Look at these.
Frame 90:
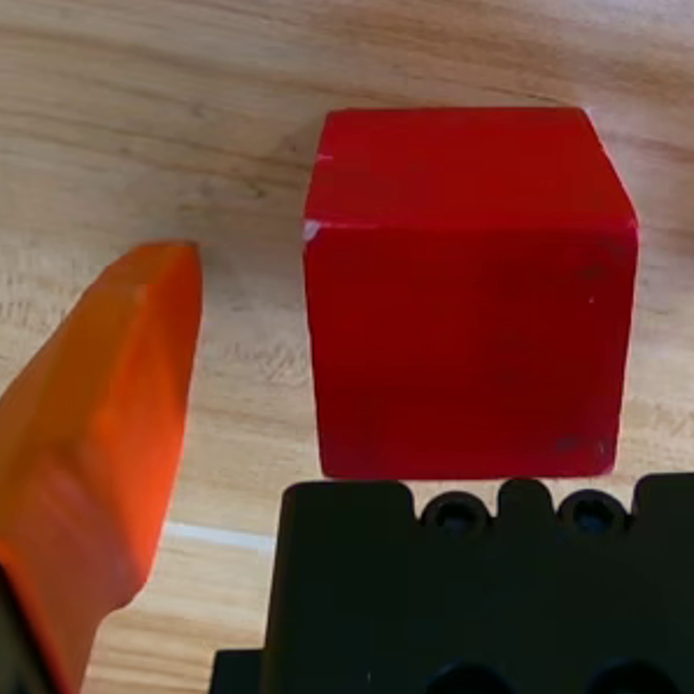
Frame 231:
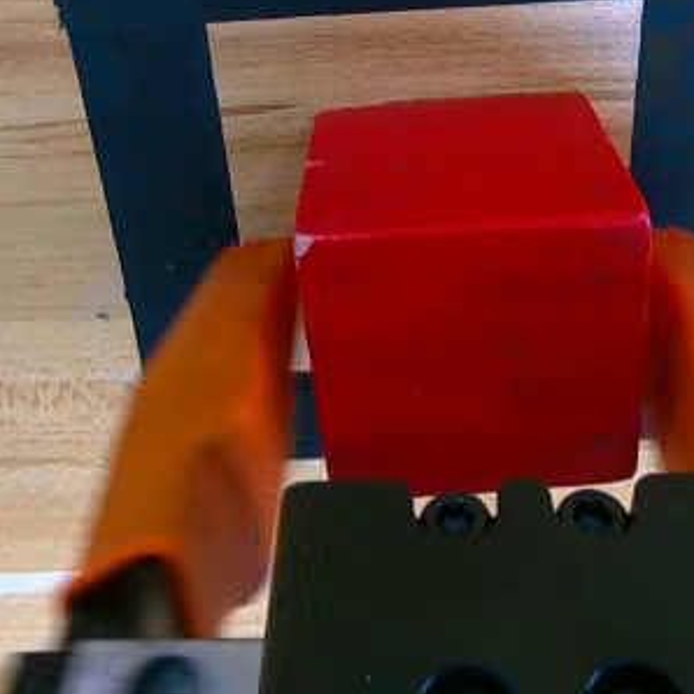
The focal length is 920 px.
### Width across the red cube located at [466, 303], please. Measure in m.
0.041

